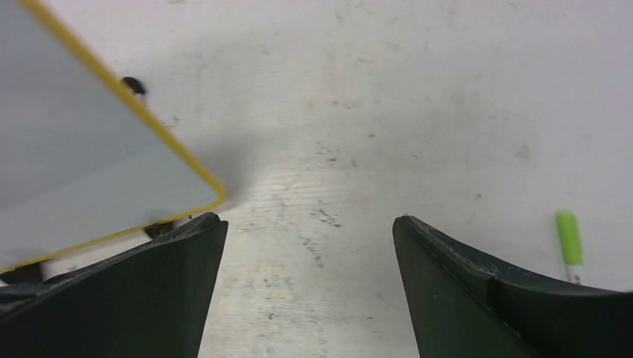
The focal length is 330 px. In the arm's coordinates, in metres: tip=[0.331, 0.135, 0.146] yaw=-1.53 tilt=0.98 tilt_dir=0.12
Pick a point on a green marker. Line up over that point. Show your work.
Green marker: pixel (566, 218)
Going straight down, the gripper lands at: (329, 215)
Gap right in the picture ≈ 0.198 m
Gap up in the picture ≈ -0.003 m
Picture right, in the arm's axes = (cos(yaw), sin(yaw)) = (cos(-1.53), sin(-1.53)) = (0.041, -0.999)
Picture up, in the arm's axes = (-sin(yaw), cos(yaw)) = (0.999, 0.041)
Move = gap right × picture right + gap up × picture up = 0.198 × (0.041, -0.999) + (-0.003) × (0.999, 0.041) = (0.005, -0.198) m
Goal = tip + move = (0.331, 0.135) + (0.005, -0.198) = (0.336, -0.063) m
Distance to move = √(0.005² + (-0.198)²) = 0.198 m
Lined up before the move (within 0.02 m)? 0.198 ≥ 0.02, so no
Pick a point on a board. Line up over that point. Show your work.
Board: pixel (101, 177)
Going straight down, the gripper lands at: (329, 215)
Gap right in the picture ≈ -0.149 m
Gap up in the picture ≈ 0.026 m
Picture right, in the arm's axes = (cos(yaw), sin(yaw)) = (cos(-1.53), sin(-1.53)) = (0.041, -0.999)
Picture up, in the arm's axes = (-sin(yaw), cos(yaw)) = (0.999, 0.041)
Move = gap right × picture right + gap up × picture up = -0.149 × (0.041, -0.999) + 0.026 × (0.999, 0.041) = (0.020, 0.150) m
Goal = tip + move = (0.331, 0.135) + (0.020, 0.150) = (0.351, 0.285) m
Distance to move = √(0.020² + 0.150²) = 0.151 m
Lined up before the move (within 0.02 m)? 0.151 ≥ 0.02, so no
